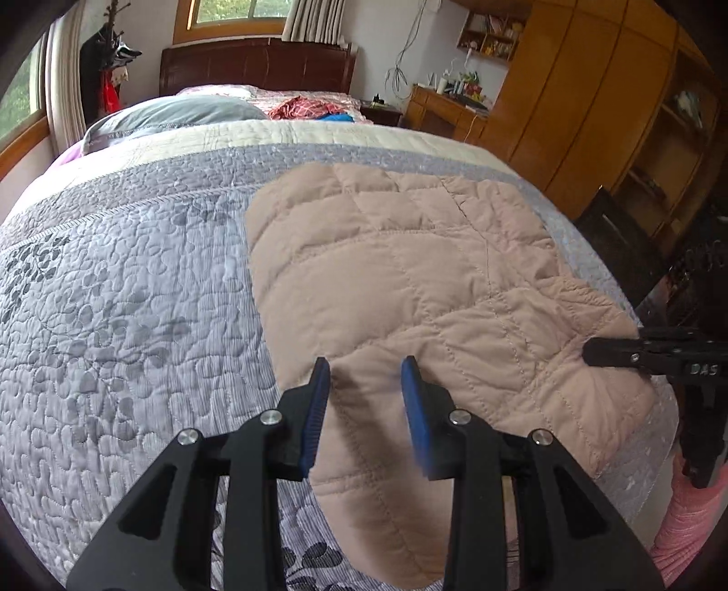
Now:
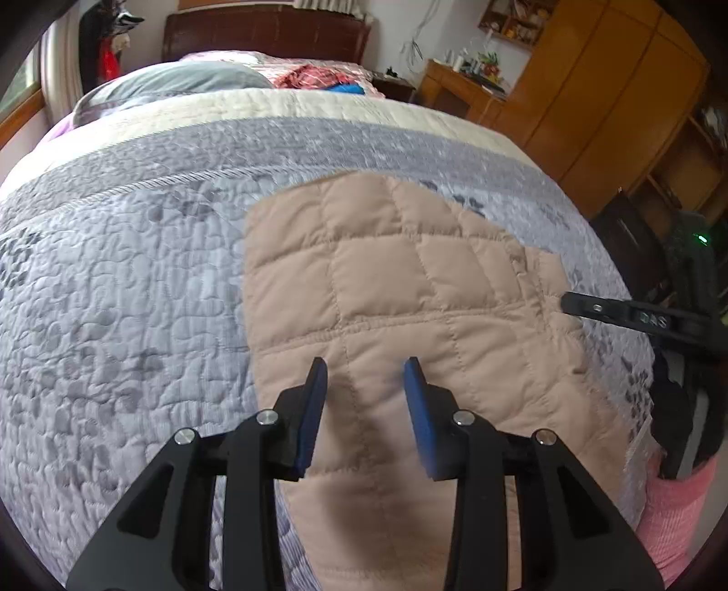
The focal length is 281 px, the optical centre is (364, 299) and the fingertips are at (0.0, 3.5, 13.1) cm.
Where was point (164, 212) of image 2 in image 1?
[188, 219]
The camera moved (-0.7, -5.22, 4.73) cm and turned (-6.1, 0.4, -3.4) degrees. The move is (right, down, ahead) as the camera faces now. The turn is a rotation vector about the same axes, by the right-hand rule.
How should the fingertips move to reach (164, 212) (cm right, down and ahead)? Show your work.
Same point in image 1: (188, 219)
Lens distortion: significant, but it mostly cancels in the depth
Without the rotation = (188, 219) rotated by (6.1, -0.4, 3.4) degrees = (184, 174)
Parallax in y = 174 - 212 = -38 px
Pixels from centre = 174 - 299 = -125 px
Depth = (focal length * move down - pixels from centre * move ahead) / parallax = (281 * (-5.22) - (-125) * 4.73) / (-38) = (-1466.82 - (-591.25)) / (-38) = -875.57 / (-38) = 23.0 cm
Right of the camera: about -21.2 cm
Down from the camera: about -9.2 cm
From the fingertips = (right, down, depth) - fingertips = (-21.2, -9.2, 23.0) - (0.0, 3.5, 13.1) = (-21.2, -12.7, 9.9) cm
Is that point where the fingertips would close? no
